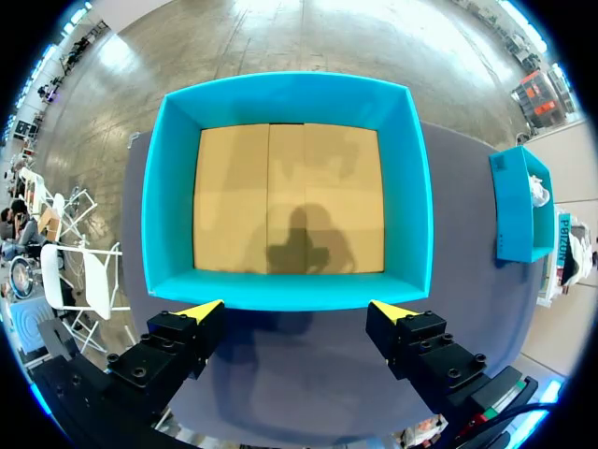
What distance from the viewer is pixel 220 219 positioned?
337 mm

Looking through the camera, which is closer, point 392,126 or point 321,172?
point 392,126

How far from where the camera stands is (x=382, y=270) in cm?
33.6

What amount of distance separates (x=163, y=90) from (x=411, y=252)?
203.8cm

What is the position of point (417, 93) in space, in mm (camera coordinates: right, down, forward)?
(982, -1117, 1111)

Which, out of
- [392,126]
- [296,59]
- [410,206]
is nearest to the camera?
[410,206]

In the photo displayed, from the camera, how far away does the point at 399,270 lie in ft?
0.917

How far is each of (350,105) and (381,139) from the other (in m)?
0.097

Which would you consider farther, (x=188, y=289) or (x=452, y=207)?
(x=452, y=207)

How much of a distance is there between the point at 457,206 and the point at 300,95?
1.331 ft

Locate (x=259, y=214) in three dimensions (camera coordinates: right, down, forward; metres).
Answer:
(-0.066, -0.025, 0.337)

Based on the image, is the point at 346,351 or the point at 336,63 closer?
the point at 346,351

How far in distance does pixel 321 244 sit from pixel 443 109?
1770 mm

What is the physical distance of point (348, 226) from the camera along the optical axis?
1.107ft

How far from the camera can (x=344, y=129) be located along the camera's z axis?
1.105 feet

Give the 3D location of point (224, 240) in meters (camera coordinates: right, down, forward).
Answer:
(-0.130, 0.021, 0.337)

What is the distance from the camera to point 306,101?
0.267 metres

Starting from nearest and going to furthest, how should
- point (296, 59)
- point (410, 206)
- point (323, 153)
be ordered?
point (410, 206)
point (323, 153)
point (296, 59)

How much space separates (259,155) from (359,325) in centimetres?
37.6

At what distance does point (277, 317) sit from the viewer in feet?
1.124

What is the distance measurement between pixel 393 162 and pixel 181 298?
370mm

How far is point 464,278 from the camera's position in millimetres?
345

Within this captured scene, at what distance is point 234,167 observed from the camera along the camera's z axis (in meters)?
0.337
